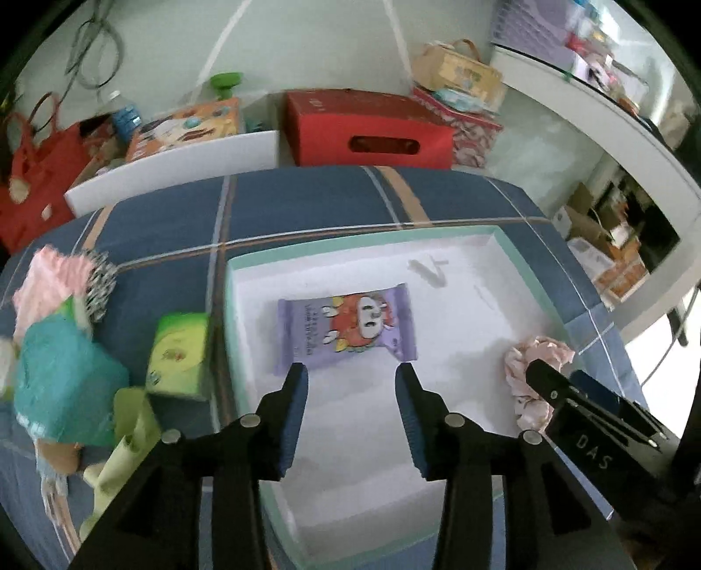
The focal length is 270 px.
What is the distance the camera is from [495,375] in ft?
0.67

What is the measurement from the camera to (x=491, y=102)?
1.734 ft

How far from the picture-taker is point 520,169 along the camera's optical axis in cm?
90.7

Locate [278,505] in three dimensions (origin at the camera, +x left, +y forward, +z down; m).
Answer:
(0.045, 0.132, 0.131)

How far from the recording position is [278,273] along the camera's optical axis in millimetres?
226

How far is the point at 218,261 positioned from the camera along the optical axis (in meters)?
0.23

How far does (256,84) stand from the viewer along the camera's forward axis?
462mm

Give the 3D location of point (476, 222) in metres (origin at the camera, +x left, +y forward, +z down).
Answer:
(-0.172, 0.323, -0.107)

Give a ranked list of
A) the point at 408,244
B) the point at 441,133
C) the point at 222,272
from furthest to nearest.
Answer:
the point at 441,133, the point at 408,244, the point at 222,272

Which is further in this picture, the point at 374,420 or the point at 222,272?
the point at 222,272

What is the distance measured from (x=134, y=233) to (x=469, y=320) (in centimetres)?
38.9

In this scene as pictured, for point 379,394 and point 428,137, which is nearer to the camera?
point 379,394

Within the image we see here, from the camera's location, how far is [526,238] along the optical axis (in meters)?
0.32

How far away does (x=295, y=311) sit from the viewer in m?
0.20

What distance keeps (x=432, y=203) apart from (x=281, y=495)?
357 millimetres

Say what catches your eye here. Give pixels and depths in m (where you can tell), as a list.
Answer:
- green tissue pack [180, 355]: 0.161 m
- purple wipes pack [346, 327]: 0.182 m
- pink cloth [44, 285]
- teal packet [61, 386]

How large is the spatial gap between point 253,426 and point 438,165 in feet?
1.92

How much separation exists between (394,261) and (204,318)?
177mm
